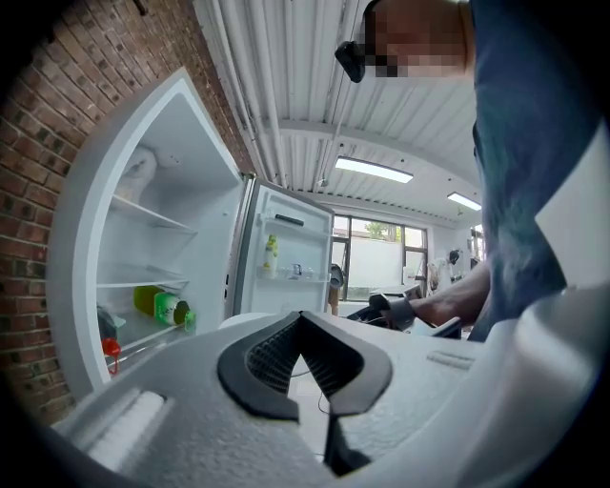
(1) Work out which of pixel 346,114 and pixel 295,167 is closer to the camera.
A. pixel 346,114
B. pixel 295,167
Solution: A.
(2) I'd like to know which is nearer the camera: pixel 291,227 or pixel 431,233.
A. pixel 431,233
B. pixel 291,227
Solution: B.
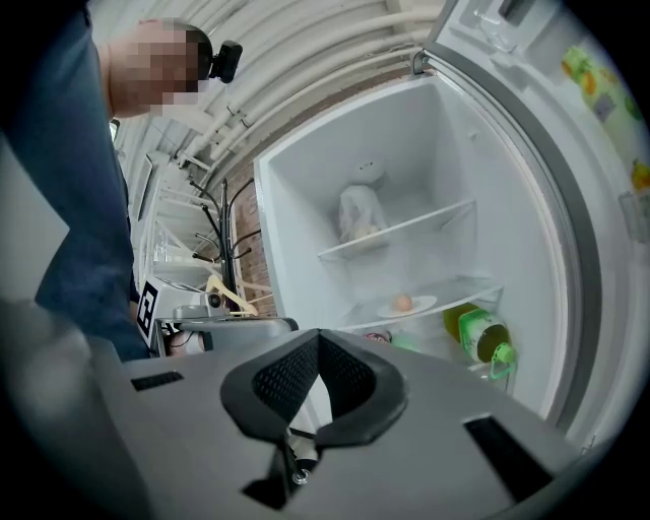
(3) Work out which of pixel 320,370 and pixel 400,167 is closer to the camera.
A. pixel 400,167
B. pixel 320,370
Solution: B.
(4) I'd like to know which is nearer the camera: pixel 284,185 or pixel 391,216.
A. pixel 284,185
B. pixel 391,216
Solution: A.
